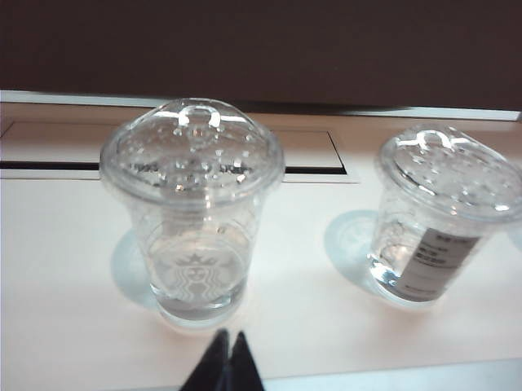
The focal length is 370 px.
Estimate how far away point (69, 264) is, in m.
0.285
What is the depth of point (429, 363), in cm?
25.0
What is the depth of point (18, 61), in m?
0.425
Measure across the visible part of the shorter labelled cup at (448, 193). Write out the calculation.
Real span: about 12.5 cm
Opposite edges: (435, 300), (457, 130)
Span in the image = sqrt((457 - 435)^2 + (300 - 130)^2) = 171 px
